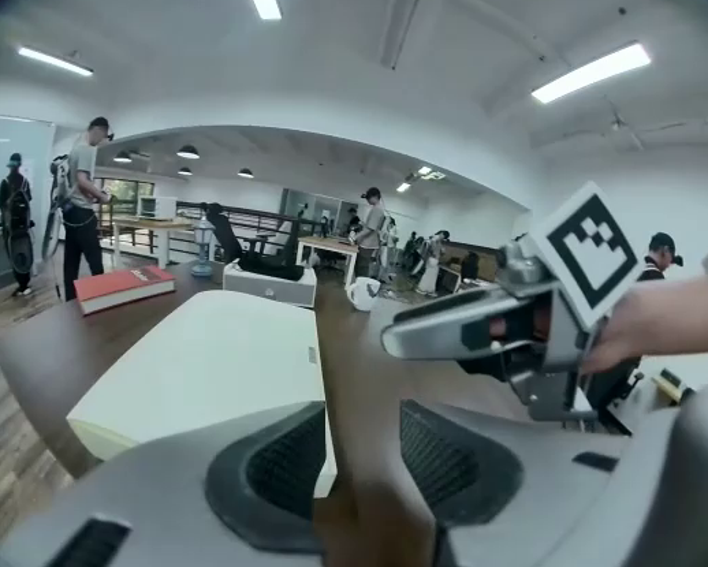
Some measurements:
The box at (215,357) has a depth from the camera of 21.0 cm.
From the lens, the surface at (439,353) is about 12.5 cm away.
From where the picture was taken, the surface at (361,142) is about 238.2 cm away.
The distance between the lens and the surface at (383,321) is 59.0 cm.
